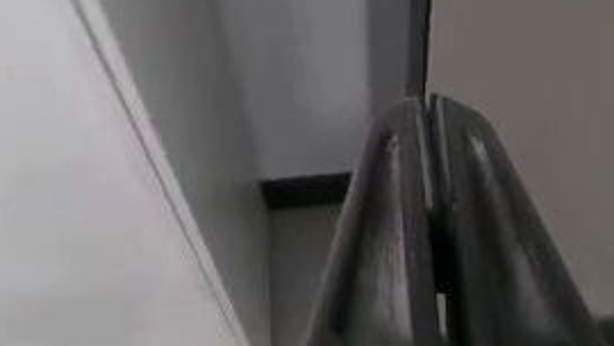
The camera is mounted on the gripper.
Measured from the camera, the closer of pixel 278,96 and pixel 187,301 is pixel 187,301.
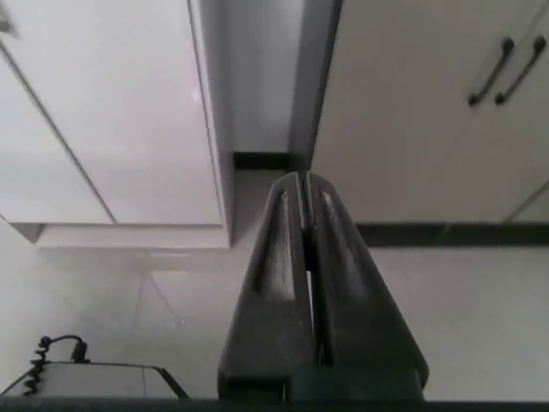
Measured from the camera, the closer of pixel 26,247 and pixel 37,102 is pixel 37,102.
